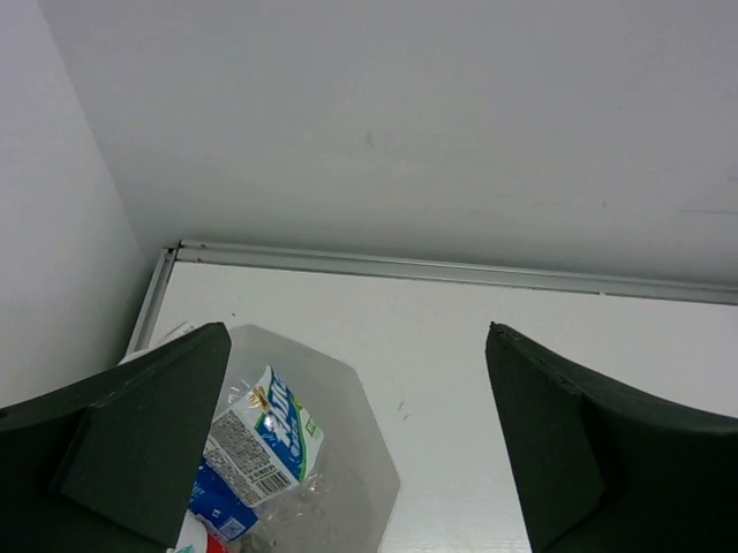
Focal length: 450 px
**Question:** What's the camera's distance to the metal rail at (438, 271)? (Unit: m) Format: JSON
**Answer:** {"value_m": 0.778}

**Question:** please estimate depth for the blue-and-green labelled bottle at (263, 440)
(Unit: m) Format: JSON
**Answer:** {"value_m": 0.291}

**Question:** The bin at (367, 459): less than 0.7 metres from camera? Format: JSON
**Answer:** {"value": true}

**Question:** checking depth order, the point at (290, 126) or the point at (32, 492) nearer the camera? Format: JSON
**Answer:** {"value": "point at (32, 492)"}

**Question:** Estimate how far from the lens the point at (275, 224) is. (Unit: m) Format: JSON
**Answer:** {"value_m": 0.753}

**Question:** From the camera, how far is the point at (137, 97)? (Unit: m) Format: JSON
**Answer:** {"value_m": 0.583}

**Question:** Work out how far the point at (603, 269) is from the camera's viewpoint. (Unit: m) Format: JSON
**Answer:** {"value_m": 0.845}

